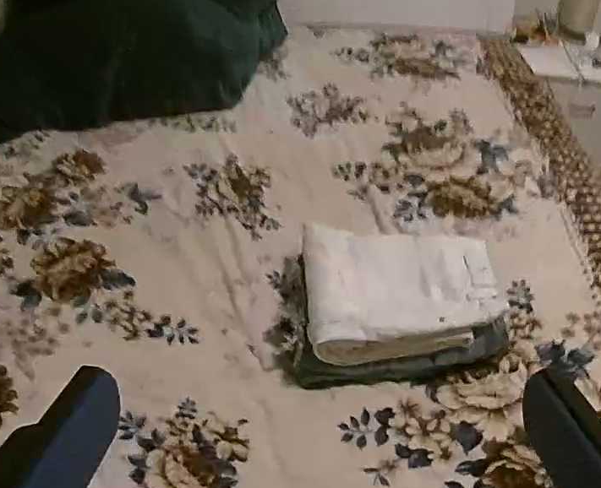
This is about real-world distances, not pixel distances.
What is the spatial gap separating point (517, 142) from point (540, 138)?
0.08 metres

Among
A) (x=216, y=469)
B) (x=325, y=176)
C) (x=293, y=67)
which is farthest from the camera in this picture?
(x=293, y=67)

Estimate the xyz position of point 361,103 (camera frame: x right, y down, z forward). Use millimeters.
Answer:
(154, -357, 1277)

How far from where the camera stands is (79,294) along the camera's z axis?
0.85m

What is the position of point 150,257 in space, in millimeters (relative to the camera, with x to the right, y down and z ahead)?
(-273, 27, 914)

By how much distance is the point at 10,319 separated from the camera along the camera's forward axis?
80.4 cm

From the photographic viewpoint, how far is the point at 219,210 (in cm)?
100.2

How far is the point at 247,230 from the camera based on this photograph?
0.96 metres

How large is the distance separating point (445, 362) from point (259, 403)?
27.2 centimetres

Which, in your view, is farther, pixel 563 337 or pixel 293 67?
pixel 293 67

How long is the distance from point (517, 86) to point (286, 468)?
1.22 meters

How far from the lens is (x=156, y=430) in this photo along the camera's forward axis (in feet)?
2.24

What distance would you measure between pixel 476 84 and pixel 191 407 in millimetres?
1147

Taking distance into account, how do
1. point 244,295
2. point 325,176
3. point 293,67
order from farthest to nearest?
point 293,67 → point 325,176 → point 244,295

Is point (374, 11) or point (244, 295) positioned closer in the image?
point (244, 295)

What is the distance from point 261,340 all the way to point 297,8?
1.27 meters

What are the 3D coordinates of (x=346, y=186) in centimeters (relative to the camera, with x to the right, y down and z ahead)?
(9.3, -11.8, 105.6)

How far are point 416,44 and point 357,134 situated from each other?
0.57 meters

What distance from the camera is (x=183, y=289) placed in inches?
33.96

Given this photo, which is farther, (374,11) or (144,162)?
(374,11)

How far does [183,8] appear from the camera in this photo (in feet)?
3.99

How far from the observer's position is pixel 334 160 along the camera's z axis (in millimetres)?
1112

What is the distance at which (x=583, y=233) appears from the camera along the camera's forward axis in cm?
93.5
